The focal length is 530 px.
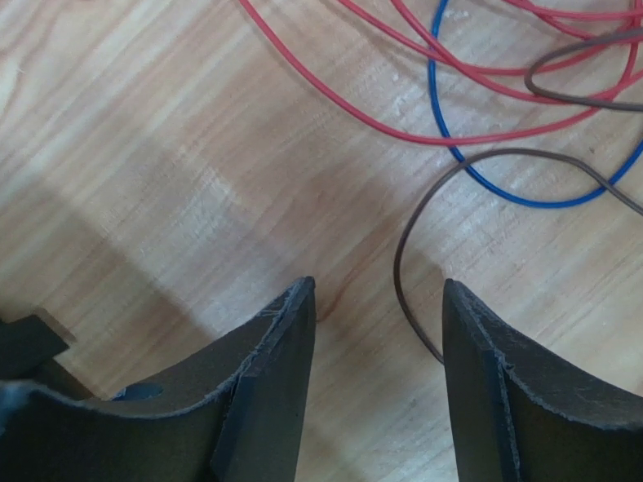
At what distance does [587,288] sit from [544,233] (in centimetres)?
2.1

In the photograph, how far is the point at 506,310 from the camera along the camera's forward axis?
0.15 metres

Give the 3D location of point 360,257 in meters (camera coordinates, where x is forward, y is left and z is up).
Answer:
(0.156, -0.012, -0.005)

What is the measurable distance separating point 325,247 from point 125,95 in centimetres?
7.1

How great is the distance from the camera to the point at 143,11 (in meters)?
0.15

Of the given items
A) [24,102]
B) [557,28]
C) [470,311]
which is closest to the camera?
[470,311]

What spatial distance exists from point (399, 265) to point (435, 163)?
1.24 inches

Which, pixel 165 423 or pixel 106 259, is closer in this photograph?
pixel 165 423

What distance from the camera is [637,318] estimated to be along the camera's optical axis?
0.15 m

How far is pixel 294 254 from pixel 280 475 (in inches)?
2.85

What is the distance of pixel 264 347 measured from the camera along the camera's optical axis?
3.75 inches

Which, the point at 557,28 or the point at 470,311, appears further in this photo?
the point at 557,28

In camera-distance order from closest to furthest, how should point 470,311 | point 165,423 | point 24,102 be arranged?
point 165,423 → point 470,311 → point 24,102

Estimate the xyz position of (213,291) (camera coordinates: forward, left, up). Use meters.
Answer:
(0.161, 0.031, -0.015)

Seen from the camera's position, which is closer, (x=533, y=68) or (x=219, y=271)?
(x=533, y=68)

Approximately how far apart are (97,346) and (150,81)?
8.0 centimetres

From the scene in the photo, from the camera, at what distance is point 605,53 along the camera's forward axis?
0.14 m

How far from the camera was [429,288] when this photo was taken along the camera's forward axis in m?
0.15

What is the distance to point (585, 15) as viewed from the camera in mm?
133

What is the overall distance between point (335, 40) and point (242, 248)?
0.07m

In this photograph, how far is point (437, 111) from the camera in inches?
5.76

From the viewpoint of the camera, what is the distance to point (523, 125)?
14.5cm

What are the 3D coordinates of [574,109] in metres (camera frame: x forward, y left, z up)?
(0.143, -0.072, 0.038)
